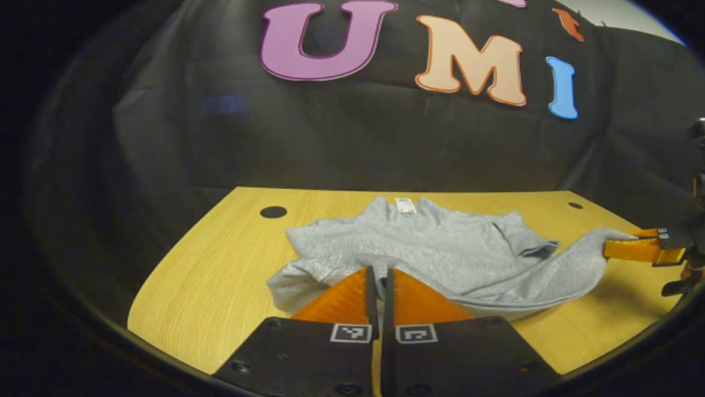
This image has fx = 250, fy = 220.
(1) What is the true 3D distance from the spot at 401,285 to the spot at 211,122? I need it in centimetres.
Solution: About 63.5 centimetres, straight-line.
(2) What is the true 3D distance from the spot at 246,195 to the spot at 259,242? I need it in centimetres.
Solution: About 24.4 centimetres, straight-line.
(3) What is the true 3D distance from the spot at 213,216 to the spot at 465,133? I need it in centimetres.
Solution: About 66.9 centimetres, straight-line.
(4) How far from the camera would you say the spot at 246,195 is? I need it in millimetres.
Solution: Looks like 596 millimetres.
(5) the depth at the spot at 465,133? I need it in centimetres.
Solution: Roughly 56.7 centimetres from the viewpoint.
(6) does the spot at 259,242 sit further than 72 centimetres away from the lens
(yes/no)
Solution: No.
